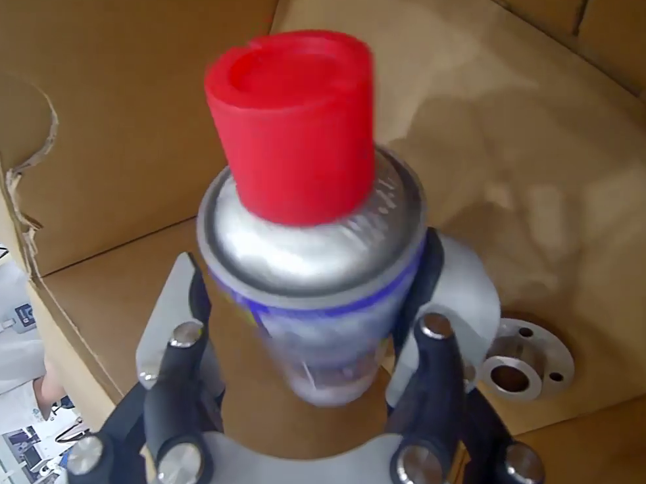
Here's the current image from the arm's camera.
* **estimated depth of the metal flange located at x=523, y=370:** 6 in
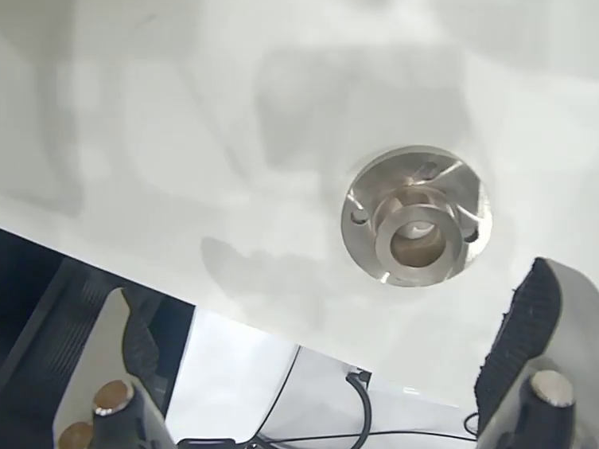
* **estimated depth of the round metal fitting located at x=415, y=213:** 5 in
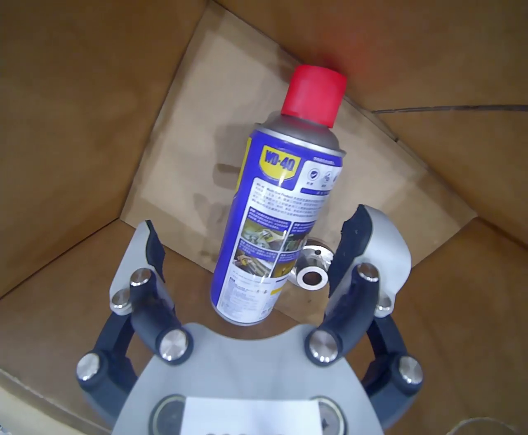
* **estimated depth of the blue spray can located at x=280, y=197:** 5 in
